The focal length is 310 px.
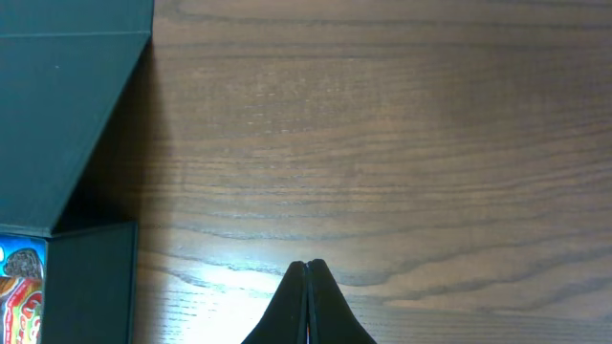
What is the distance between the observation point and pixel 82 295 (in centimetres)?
21.8

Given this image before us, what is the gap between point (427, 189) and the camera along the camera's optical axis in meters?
0.23

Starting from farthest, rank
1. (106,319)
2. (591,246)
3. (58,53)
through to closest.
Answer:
(58,53), (106,319), (591,246)

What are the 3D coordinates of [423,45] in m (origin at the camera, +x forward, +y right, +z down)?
(0.234, 0.091, -0.095)

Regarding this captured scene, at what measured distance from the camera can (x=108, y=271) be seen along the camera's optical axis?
9.47 inches

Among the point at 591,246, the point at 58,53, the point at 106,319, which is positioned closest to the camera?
the point at 591,246

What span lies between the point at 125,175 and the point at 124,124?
0.04m

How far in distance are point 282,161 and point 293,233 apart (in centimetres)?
5.8

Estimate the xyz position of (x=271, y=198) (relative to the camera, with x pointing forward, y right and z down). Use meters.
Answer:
(0.251, -0.026, 0.022)

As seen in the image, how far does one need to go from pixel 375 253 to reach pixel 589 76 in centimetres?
19.5

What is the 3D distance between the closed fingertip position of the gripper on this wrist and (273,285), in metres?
0.17

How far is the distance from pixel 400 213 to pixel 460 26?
147 millimetres

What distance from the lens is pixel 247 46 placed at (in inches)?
10.15

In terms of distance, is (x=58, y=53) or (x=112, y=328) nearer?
(x=112, y=328)

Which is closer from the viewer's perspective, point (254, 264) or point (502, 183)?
point (502, 183)

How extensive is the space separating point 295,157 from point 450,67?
5.34 inches

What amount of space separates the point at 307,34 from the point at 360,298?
8.35 inches

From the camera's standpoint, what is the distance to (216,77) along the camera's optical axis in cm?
26.2

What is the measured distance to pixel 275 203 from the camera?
0.25 metres

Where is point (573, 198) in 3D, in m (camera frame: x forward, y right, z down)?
(0.215, 0.189, 0.019)

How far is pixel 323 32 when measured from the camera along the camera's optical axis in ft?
0.81

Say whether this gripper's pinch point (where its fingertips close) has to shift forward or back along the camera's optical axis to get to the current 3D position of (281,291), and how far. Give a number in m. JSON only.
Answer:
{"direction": "back", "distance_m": 0.023}

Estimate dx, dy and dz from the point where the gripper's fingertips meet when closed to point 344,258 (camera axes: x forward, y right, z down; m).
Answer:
(0.145, 0.032, 0.033)

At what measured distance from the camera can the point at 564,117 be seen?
21.7cm

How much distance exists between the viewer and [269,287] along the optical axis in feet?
0.82

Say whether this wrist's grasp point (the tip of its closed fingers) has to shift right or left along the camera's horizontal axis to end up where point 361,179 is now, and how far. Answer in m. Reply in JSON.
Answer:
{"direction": "right", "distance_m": 0.045}

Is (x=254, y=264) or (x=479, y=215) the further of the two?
(x=254, y=264)
